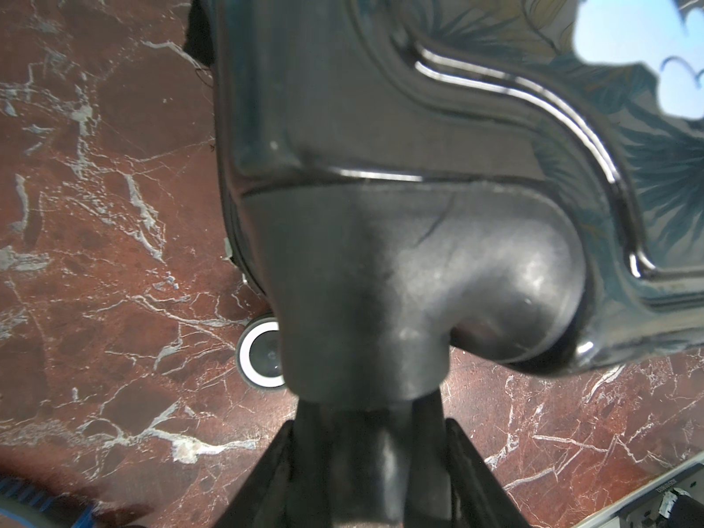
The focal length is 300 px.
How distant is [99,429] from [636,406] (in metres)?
0.647

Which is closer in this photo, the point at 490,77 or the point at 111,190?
the point at 490,77

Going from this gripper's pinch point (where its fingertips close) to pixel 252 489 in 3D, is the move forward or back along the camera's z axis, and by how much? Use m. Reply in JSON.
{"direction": "back", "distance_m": 0.027}

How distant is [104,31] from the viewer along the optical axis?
0.769 feet

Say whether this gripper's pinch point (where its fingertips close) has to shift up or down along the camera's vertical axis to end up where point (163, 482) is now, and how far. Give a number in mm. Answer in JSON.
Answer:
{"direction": "down", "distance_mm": 121}

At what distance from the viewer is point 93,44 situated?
0.233 metres

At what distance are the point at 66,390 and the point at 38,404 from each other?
0.061 feet

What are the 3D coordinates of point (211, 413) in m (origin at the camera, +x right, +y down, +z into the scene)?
(-0.120, 0.121, 0.264)

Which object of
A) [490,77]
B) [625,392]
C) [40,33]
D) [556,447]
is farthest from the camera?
[625,392]

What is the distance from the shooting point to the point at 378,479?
0.070 meters

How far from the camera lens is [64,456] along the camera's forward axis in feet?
0.785

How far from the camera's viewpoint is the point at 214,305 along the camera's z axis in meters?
0.261

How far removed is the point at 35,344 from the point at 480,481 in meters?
0.310

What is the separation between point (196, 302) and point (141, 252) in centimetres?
5.5

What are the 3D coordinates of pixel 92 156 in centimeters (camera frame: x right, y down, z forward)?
(-19.6, -7.6, 23.6)

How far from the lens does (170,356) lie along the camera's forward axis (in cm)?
25.4

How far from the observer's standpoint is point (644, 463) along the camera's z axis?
42.5 cm

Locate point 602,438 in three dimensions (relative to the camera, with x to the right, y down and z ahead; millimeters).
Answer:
(354, 231, 397)

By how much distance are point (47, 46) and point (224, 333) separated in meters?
0.234

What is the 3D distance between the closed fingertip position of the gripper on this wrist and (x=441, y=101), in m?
0.090

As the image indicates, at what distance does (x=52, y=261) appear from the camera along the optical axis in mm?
232

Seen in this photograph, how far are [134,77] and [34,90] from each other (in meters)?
0.063

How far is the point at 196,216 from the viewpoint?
25.5cm

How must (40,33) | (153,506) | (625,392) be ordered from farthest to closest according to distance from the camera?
(625,392) → (153,506) → (40,33)

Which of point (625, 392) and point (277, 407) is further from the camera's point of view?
point (625, 392)

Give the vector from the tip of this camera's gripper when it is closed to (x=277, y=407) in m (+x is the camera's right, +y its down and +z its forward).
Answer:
(-0.073, 0.074, 0.183)

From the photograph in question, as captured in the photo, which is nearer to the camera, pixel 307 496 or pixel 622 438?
pixel 307 496
